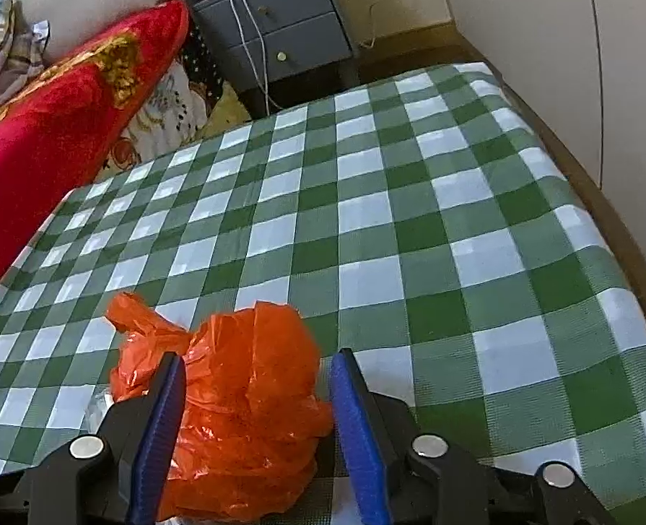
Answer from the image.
| distance from camera to the spot at pixel 449,89 | 0.342 m. |
| orange bag pixel | 250,419 |
| grey nightstand position in the image | 279,14 |
